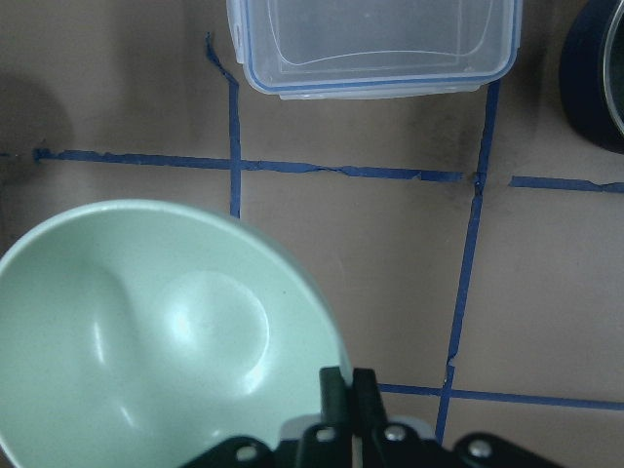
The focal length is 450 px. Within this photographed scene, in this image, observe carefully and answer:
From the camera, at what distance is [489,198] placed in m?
0.44

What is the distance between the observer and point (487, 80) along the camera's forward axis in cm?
33.4

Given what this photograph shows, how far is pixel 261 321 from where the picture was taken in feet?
0.67

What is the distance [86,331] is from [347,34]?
32.5 cm

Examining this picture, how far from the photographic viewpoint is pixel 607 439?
1.647 ft

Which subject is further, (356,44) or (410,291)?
(410,291)

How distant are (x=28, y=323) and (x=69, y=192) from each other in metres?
0.33

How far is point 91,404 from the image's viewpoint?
0.19 m

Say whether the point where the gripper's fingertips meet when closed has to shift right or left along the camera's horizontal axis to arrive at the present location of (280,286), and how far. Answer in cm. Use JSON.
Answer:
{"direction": "left", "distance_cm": 2.6}

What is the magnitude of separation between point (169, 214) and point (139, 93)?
31.8 cm

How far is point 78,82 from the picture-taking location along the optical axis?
1.414 ft

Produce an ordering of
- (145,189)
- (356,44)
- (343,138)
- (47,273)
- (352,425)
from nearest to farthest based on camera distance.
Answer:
(352,425) < (47,273) < (356,44) < (343,138) < (145,189)

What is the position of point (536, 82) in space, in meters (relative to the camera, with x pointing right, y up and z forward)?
(0.197, 0.134, 0.404)

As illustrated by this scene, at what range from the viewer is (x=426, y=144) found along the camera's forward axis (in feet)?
1.40

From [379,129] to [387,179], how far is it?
0.161 feet

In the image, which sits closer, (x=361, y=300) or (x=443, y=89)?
(x=443, y=89)

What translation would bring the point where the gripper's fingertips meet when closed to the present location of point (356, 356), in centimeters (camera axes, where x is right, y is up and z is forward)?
(3.1, -7.8, 33.4)

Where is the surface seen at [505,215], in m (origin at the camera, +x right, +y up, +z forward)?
(0.183, 0.015, 0.439)

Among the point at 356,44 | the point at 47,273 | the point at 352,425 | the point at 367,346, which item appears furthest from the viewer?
the point at 367,346

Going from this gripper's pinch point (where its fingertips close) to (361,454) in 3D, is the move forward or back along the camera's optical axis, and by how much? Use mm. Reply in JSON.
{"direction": "back", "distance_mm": 37}

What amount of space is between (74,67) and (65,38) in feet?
0.09

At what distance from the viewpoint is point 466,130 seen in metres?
0.42

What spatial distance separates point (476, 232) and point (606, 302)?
0.511ft

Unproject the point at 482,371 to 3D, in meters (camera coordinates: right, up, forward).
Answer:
(0.178, -0.153, 0.489)

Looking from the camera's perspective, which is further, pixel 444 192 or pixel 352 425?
pixel 444 192

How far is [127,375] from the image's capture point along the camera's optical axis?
0.670 feet

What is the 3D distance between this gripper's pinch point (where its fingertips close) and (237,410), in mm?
70
